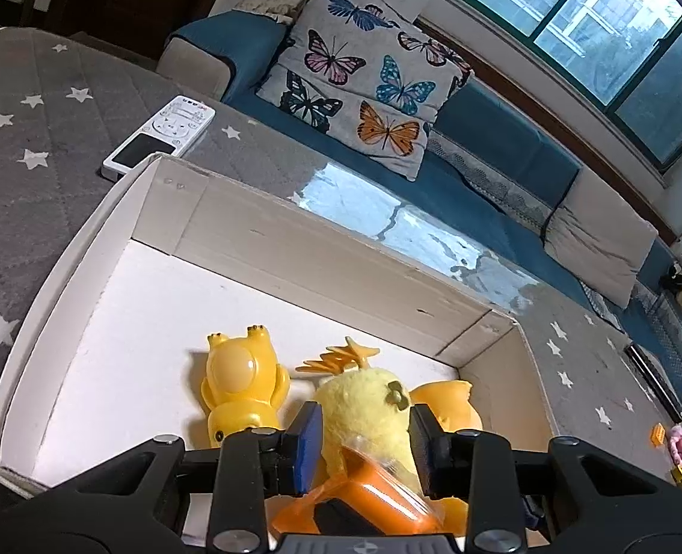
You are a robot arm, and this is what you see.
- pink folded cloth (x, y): No pink folded cloth visible.
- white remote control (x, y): (x=159, y=136)
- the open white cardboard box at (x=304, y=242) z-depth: 27 cm.
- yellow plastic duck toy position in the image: (x=239, y=384)
